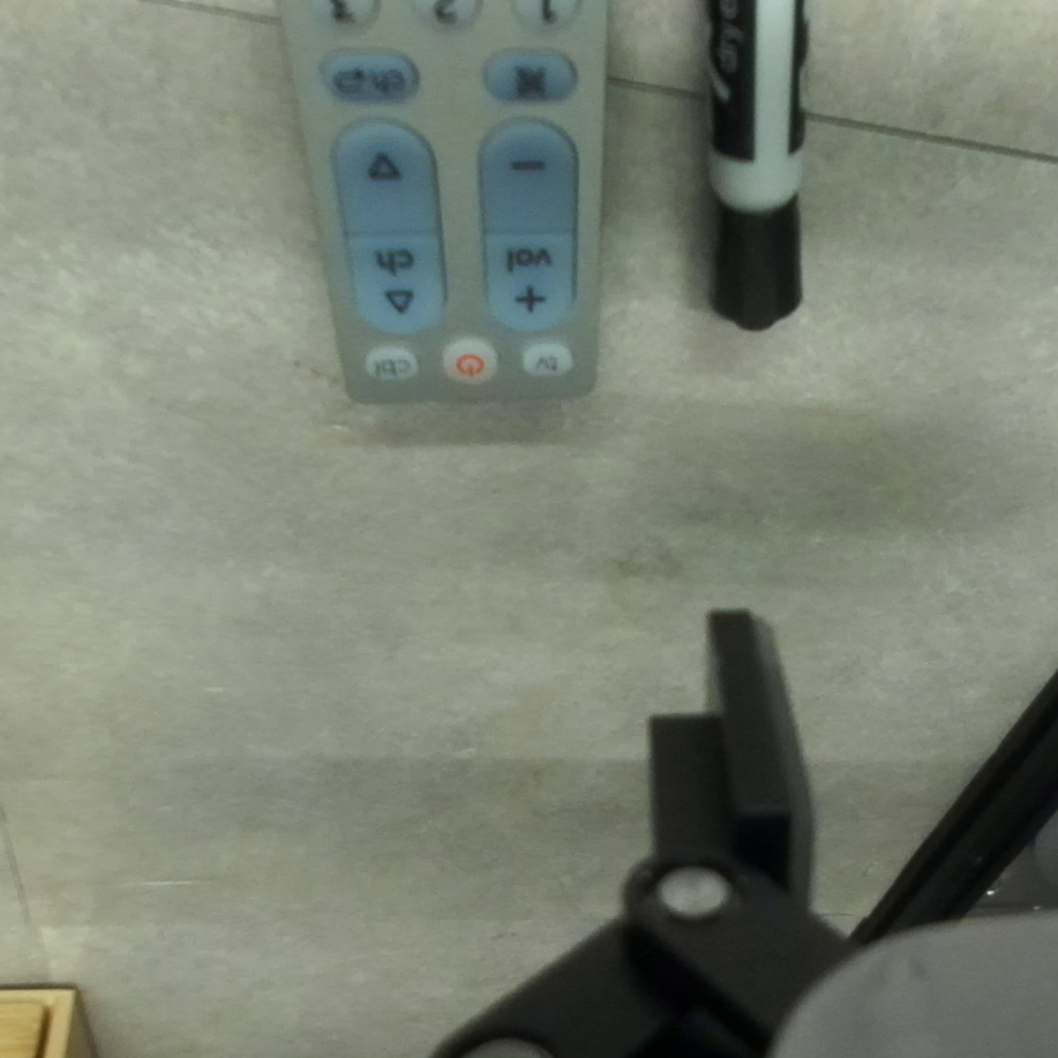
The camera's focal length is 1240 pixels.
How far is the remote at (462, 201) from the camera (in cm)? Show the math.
Physical size: about 4.6 cm
Edge pixels: (314, 201), (600, 201)
Size in pixels = 600 - 314 = 286 px
Depth = focal length * physical size / size in pixels = 1240 * 4.6 / 286 = 19.9 cm
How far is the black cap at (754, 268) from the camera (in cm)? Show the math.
Physical size: about 2.2 cm
Edge pixels: (753, 214), (757, 329)
Size in pixels = sqrt((757 - 753)^2 + (329 - 214)^2) = 115 px
Depth = focal length * physical size / size in pixels = 1240 * 2.2 / 115 = 23.7 cm
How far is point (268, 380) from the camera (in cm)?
25.1
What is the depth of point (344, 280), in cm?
21.1
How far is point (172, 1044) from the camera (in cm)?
48.6
